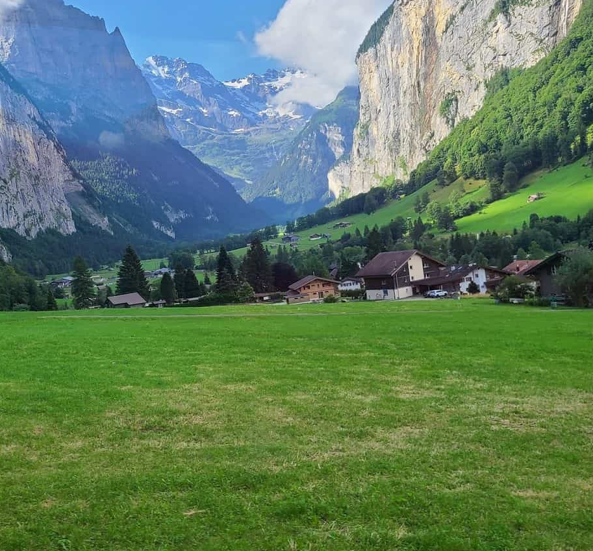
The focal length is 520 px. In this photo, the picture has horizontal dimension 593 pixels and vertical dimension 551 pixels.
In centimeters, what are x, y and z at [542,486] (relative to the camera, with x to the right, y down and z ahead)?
(421, 366, 918)

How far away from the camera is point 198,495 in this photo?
829 cm

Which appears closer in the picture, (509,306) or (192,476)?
(192,476)

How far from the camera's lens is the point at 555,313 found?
49600 millimetres

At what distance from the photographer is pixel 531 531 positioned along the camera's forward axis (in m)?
7.57

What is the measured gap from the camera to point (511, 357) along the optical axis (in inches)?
900

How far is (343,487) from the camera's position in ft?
29.0

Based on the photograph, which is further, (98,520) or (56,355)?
(56,355)

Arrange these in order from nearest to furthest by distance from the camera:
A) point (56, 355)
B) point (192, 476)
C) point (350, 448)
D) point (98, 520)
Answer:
point (98, 520), point (192, 476), point (350, 448), point (56, 355)

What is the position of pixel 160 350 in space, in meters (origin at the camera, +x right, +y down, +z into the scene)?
(-6.34, 3.52, 23.53)

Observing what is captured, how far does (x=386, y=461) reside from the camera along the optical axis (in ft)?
32.9

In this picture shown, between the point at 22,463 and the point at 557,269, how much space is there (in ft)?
219

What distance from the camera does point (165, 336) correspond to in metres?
29.5

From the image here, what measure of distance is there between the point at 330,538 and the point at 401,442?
15.0 feet

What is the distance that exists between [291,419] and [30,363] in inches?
459

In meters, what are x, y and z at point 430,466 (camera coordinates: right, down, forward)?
(2.52, 3.63, 9.93)

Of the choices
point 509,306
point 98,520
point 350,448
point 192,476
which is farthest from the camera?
point 509,306

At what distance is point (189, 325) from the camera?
125 ft

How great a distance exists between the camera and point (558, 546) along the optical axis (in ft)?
23.5

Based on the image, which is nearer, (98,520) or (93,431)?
(98,520)

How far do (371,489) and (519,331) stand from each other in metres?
27.0

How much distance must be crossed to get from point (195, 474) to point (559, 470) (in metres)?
6.77

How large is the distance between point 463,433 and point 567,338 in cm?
2018
